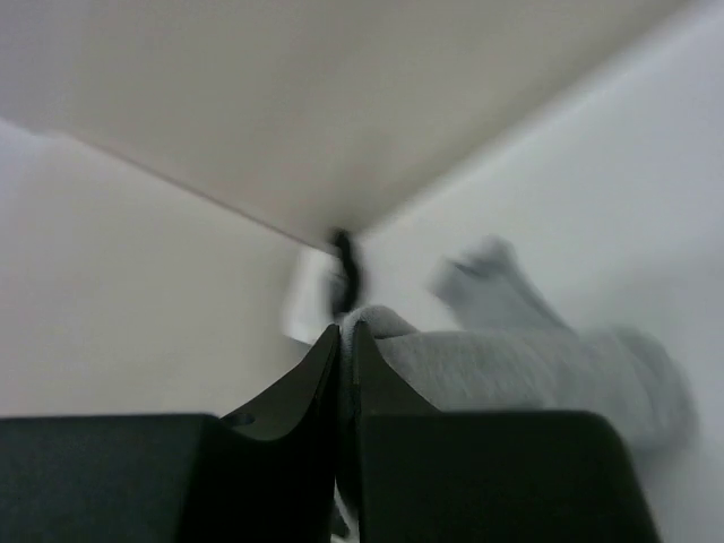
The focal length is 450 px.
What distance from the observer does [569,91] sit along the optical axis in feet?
1.75

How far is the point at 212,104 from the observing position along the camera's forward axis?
658 mm

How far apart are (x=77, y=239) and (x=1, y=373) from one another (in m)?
0.23

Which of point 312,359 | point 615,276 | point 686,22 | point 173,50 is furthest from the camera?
point 173,50

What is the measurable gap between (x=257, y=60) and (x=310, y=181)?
0.25 meters

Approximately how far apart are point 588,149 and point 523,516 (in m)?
0.52

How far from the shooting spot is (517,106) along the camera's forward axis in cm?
58.2

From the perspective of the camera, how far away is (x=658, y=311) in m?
0.35

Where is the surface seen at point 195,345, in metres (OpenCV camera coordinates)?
(-0.306, 0.127, 0.804)

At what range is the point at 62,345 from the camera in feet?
2.24

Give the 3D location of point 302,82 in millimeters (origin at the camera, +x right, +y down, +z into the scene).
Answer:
(-83, -261, 597)

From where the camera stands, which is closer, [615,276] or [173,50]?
[615,276]

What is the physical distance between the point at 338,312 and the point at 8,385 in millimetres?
497

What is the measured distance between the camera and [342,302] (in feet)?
2.53

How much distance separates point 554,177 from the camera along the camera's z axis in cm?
49.8

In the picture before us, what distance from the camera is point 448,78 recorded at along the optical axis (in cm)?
56.0

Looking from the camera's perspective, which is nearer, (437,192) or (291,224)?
(437,192)

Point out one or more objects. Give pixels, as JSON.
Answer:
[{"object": "shirt", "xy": [520, 367]}]
